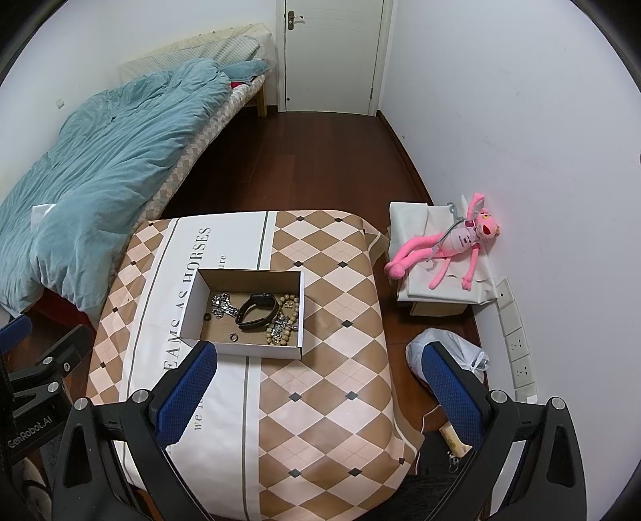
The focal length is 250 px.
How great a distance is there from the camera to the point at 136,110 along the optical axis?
92.6cm

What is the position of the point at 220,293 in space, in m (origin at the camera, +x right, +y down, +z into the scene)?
(-0.175, 0.038, 0.415)

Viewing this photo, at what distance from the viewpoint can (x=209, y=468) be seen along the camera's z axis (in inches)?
9.89

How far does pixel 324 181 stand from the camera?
4.357ft

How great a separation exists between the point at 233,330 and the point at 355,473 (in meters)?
0.293

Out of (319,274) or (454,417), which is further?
(319,274)

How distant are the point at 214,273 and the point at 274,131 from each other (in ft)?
5.656

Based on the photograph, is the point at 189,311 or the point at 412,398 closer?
the point at 189,311

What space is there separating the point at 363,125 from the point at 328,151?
646 millimetres

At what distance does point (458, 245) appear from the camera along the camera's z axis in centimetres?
74.0

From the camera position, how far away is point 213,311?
39.5 centimetres

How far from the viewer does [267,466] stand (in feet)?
0.869

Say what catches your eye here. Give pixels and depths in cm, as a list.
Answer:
- pink plush toy (452,245): 75.5 cm
- white plastic bag (459,343): 65.5 cm
- box (244,348): 31.5 cm

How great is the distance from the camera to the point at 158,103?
898mm

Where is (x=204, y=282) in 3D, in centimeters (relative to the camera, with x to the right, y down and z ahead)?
(-19.5, 1.7, 39.2)

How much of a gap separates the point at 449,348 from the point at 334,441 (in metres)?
0.545

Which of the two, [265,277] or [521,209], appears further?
[521,209]

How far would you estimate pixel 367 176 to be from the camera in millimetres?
1384
